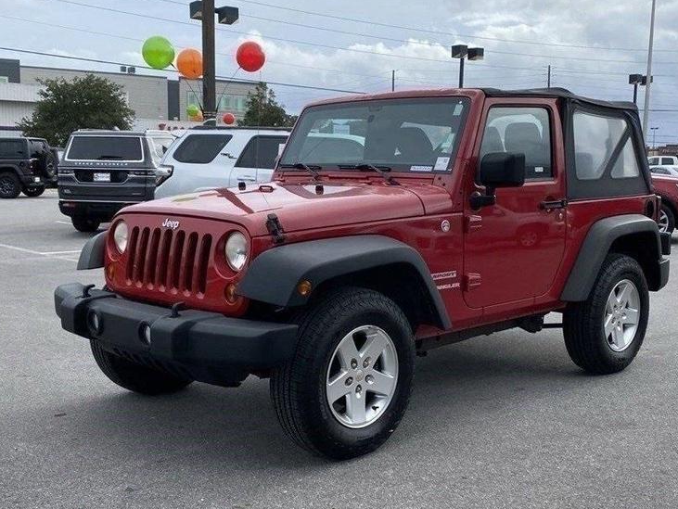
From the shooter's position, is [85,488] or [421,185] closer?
[85,488]

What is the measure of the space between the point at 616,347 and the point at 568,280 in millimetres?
771

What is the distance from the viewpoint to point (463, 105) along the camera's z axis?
4.82 metres

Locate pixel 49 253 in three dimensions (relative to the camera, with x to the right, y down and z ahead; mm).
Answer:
(-4204, -11, 12260)

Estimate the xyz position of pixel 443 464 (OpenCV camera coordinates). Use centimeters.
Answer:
(51, 102, 402)

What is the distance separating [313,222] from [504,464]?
1495 mm

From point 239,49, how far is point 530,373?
14981 mm

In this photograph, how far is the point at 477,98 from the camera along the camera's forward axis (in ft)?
15.8

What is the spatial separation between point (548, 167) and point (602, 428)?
65.0 inches

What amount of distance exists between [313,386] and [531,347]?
10.7ft

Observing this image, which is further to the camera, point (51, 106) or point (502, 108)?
point (51, 106)

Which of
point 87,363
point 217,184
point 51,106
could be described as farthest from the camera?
point 51,106

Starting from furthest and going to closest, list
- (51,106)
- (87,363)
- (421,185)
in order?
(51,106) → (87,363) → (421,185)

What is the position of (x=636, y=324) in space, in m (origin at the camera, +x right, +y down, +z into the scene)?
(2.14, 0.51, 5.90)

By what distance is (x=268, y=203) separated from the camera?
417cm

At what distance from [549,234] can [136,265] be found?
2.50 metres

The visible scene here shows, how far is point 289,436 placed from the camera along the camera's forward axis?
12.9 feet

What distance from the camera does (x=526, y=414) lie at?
480 cm

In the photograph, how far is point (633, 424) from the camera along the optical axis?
4.63m

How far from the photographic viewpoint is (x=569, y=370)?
5853 mm

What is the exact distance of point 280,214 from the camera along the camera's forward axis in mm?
3937

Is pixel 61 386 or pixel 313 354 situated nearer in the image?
pixel 313 354

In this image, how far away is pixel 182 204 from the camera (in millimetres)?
4316
